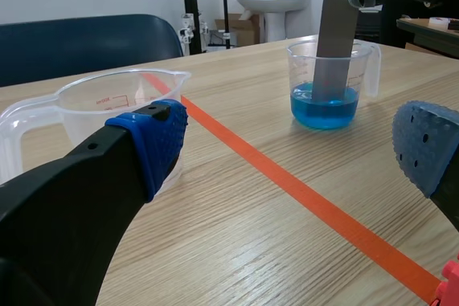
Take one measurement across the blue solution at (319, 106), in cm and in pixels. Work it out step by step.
Physical span ≈ 7.4 cm
Edges: (291, 103), (355, 111)
Apparent span = √((355 − 291)² + (111 − 103)²) = 64 px
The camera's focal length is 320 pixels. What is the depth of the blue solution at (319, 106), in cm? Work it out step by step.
Distance from the camera = focal length × physical span ÷ apparent span = 320 × 7.4 ÷ 64 = 37.0 cm
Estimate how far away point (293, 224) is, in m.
0.227
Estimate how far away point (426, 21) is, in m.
1.048
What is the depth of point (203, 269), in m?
0.193
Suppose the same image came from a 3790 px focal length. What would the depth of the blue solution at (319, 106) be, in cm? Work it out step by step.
Distance from the camera = focal length × physical span ÷ apparent span = 3790 × 7.4 ÷ 64 = 438.2 cm
